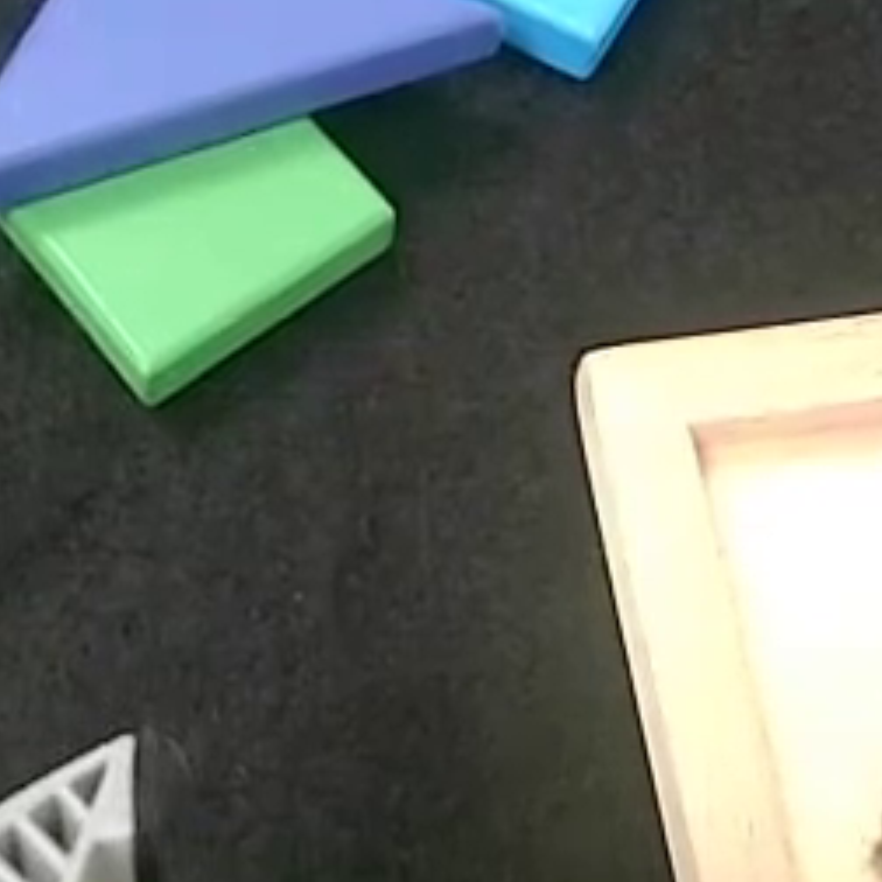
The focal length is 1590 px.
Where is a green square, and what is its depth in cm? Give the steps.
Location: (190, 253)
Edges: (71, 314), (326, 141)
Apparent span = √((326 − 71)² + (314 − 141)²) = 308 px
Physical span ≈ 3.5 cm
Depth = focal length × physical span / apparent span = 1590 × 3.5 / 308 = 18.1 cm
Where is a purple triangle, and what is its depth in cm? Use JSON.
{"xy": [197, 26], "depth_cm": 17.4}
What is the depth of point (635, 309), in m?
0.180
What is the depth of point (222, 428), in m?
0.177
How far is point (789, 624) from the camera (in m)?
0.167
